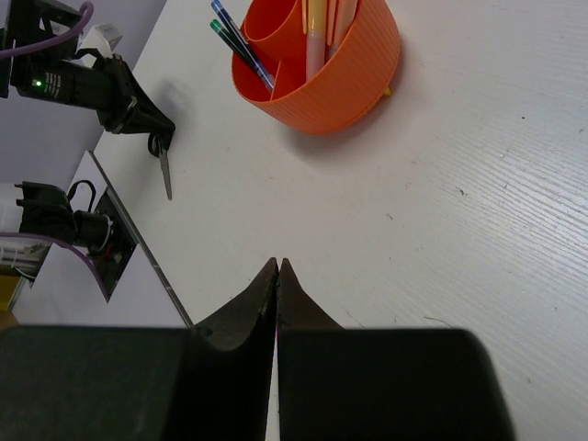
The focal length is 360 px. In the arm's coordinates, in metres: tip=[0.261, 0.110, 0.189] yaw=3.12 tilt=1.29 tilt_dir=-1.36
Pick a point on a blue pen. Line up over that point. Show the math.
Blue pen: pixel (262, 73)
Where the gripper would land: (425, 304)
Error right in the picture: about -0.105 m
Error up in the picture: about 0.219 m
Picture right, in the arm's axes = (cos(yaw), sin(yaw)) = (cos(3.12), sin(3.12)) = (-1.000, 0.022)
Picture up, in the arm's axes = (-sin(yaw), cos(yaw)) = (-0.022, -1.000)
Move = error right * picture right + error up * picture up = -0.105 * (-1.000, 0.022) + 0.219 * (-0.022, -1.000) = (0.100, -0.221) m
Target = tip + move = (0.261, 0.110) + (0.100, -0.221) = (0.361, -0.111) m
Length of the move = sqrt(0.100^2 + (-0.221)^2) = 0.243 m
Lined up to begin with (within 0.02 m)? 0.243 >= 0.02, so no
